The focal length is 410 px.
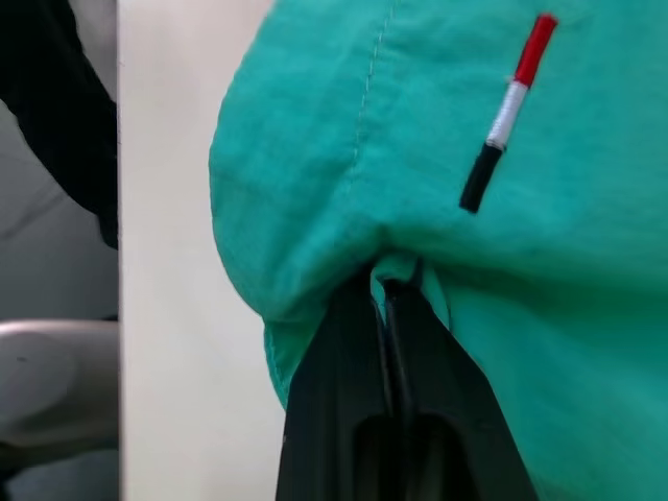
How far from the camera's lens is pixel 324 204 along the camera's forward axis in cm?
8.3

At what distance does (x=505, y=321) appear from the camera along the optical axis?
0.082 meters

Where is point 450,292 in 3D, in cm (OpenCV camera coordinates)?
(2.5, 0.9, 8.4)

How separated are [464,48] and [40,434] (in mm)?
312

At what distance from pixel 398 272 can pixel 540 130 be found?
0.038 m

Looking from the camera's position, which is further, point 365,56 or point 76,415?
point 76,415

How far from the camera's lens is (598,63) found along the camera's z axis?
0.245 feet

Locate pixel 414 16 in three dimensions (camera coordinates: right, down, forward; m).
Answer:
(0.018, -0.049, 0.086)

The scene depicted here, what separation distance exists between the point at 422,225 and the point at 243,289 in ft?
0.138

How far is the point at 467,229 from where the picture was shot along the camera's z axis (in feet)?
0.248

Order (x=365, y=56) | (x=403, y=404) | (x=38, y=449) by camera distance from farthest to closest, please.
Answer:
(x=38, y=449)
(x=365, y=56)
(x=403, y=404)

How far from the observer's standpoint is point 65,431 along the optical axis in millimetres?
266

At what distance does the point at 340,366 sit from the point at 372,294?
1.9 cm

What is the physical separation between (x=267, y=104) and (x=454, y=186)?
0.044m

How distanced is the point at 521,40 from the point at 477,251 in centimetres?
4.1

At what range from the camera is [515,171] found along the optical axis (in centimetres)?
7.6

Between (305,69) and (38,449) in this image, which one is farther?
(38,449)

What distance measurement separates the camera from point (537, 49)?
77 mm

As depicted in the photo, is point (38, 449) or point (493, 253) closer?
point (493, 253)

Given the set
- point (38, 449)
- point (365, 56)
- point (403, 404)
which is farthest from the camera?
point (38, 449)

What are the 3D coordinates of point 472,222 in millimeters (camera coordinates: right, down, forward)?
(26, -5, 75)

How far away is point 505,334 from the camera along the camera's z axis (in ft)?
0.270

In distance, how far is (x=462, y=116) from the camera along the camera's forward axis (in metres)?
0.080
